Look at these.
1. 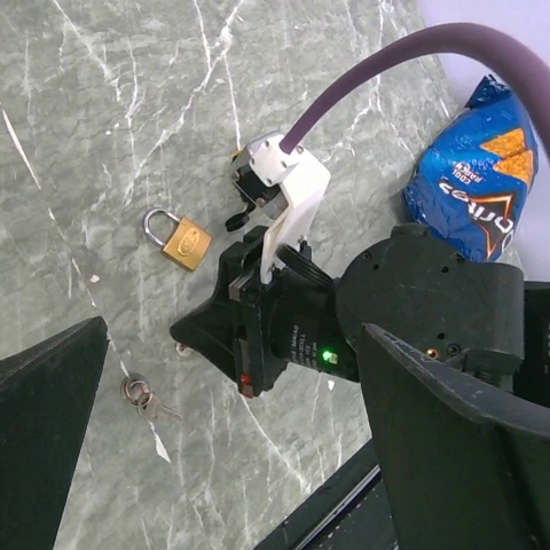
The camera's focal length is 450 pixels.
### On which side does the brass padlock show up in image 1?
left

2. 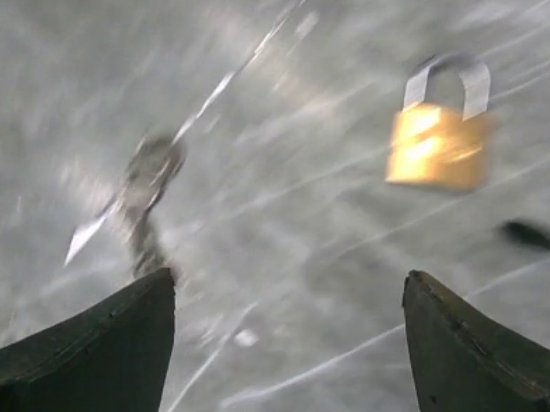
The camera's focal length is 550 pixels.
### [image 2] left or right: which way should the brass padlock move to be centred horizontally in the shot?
left

